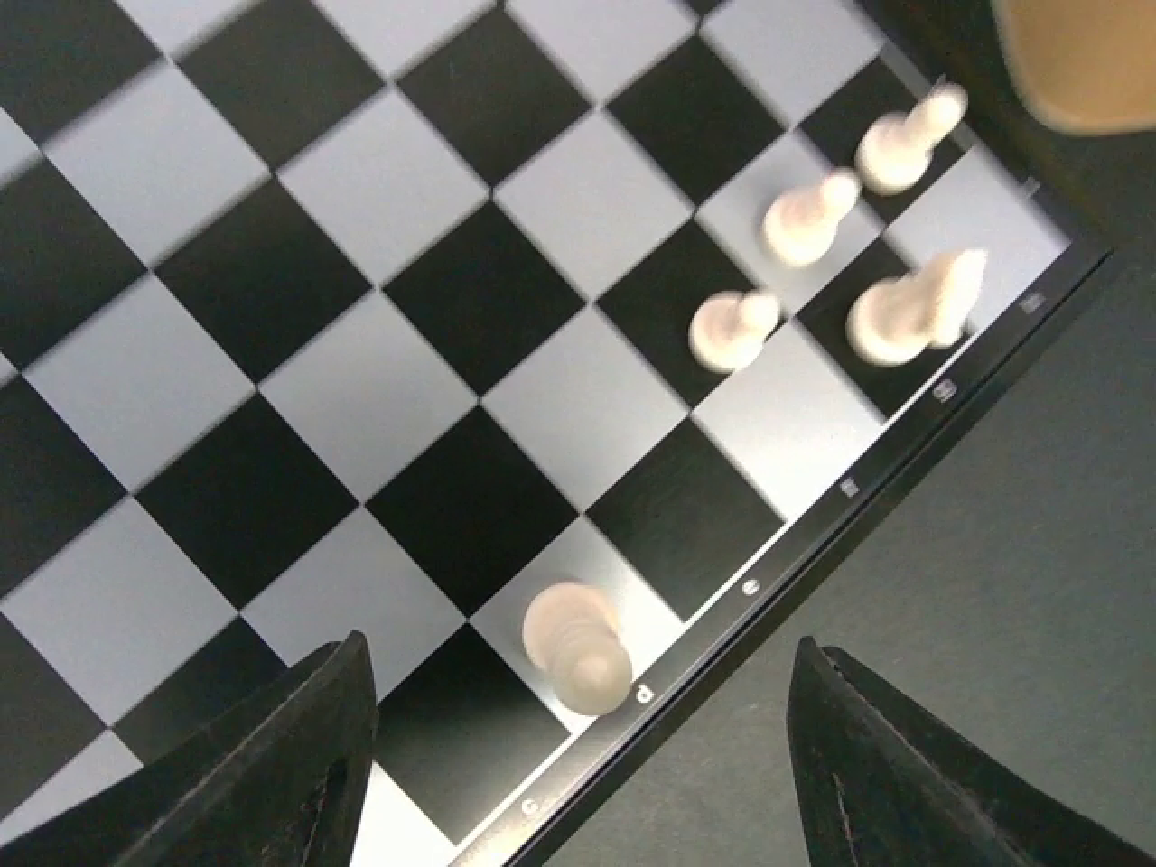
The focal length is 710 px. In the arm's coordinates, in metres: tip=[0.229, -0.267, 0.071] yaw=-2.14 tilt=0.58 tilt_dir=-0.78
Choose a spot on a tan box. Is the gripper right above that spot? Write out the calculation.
Tan box: pixel (1081, 55)
Where the gripper would land: (574, 665)
Gap right in the picture ≈ 0.126 m
Gap up in the picture ≈ 0.134 m
Picture right, in the arm's axes = (cos(yaw), sin(yaw)) = (cos(-2.14), sin(-2.14)) = (-0.539, -0.842)
Picture up, in the arm's axes = (-sin(yaw), cos(yaw)) = (0.842, -0.539)
Move = gap right × picture right + gap up × picture up = 0.126 × (-0.539, -0.842) + 0.134 × (0.842, -0.539) = (0.045, -0.178) m
Target = tip + move = (0.229, -0.267) + (0.045, -0.178) = (0.274, -0.445) m
Length of the move = √(0.045² + (-0.178)²) = 0.184 m
Lined up (within 0.02 m)? 0.184 ≥ 0.02, so no
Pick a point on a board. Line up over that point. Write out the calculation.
Board: pixel (358, 270)
Where the gripper would land: (574, 665)
Gap right in the picture ≈ -0.042 m
Gap up in the picture ≈ 0.073 m
Picture right, in the arm's axes = (cos(yaw), sin(yaw)) = (cos(-2.14), sin(-2.14)) = (-0.539, -0.842)
Picture up, in the arm's axes = (-sin(yaw), cos(yaw)) = (0.842, -0.539)
Move = gap right × picture right + gap up × picture up = -0.042 × (-0.539, -0.842) + 0.073 × (0.842, -0.539) = (0.084, -0.004) m
Target = tip + move = (0.229, -0.267) + (0.084, -0.004) = (0.313, -0.271) m
Length of the move = √(0.084² + (-0.004)²) = 0.084 m
Lined up before moving (within 0.02 m)? 0.084 ≥ 0.02, so no
